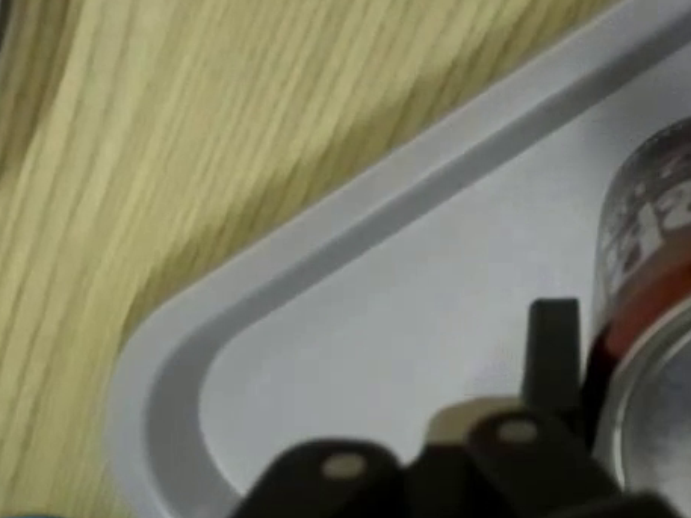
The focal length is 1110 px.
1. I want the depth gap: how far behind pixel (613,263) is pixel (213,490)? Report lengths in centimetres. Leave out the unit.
15.2
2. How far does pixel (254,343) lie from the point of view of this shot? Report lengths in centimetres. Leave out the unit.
30.7
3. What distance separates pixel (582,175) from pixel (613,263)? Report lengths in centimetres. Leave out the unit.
9.7
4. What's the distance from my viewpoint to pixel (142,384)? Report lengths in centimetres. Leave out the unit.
30.0
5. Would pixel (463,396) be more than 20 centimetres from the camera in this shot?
Yes
